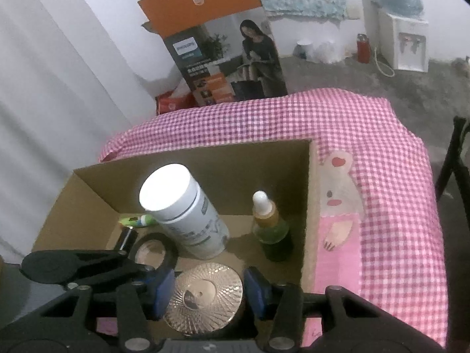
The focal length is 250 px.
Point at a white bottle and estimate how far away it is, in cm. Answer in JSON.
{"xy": [185, 212], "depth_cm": 20.6}
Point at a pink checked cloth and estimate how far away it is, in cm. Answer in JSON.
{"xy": [377, 186], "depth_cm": 22.3}
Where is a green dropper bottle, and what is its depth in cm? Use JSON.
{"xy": [269, 226], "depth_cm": 19.1}
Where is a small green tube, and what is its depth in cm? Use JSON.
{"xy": [135, 221], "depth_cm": 32.9}
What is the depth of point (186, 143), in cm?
39.7
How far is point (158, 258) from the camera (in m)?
0.288
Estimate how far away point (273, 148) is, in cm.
18.6
